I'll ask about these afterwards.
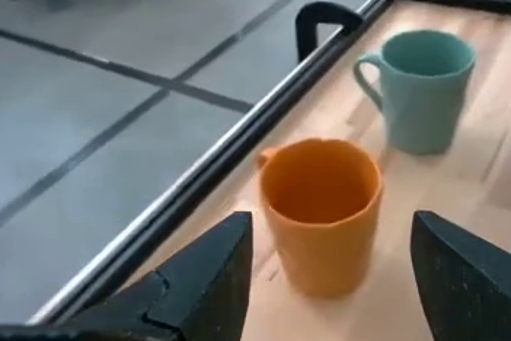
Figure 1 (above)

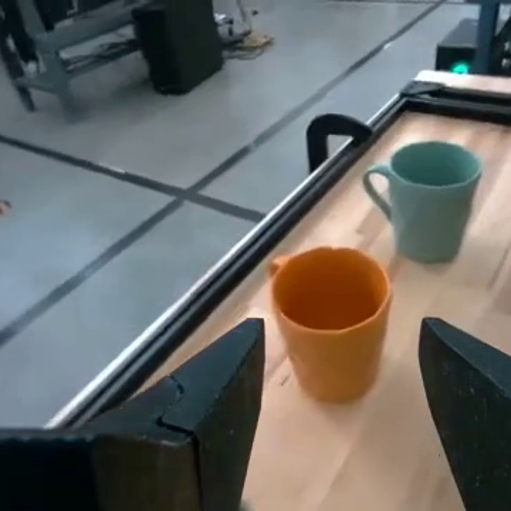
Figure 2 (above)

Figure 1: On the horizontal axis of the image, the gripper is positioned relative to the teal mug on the left.
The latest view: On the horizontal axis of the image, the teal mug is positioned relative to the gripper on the right.
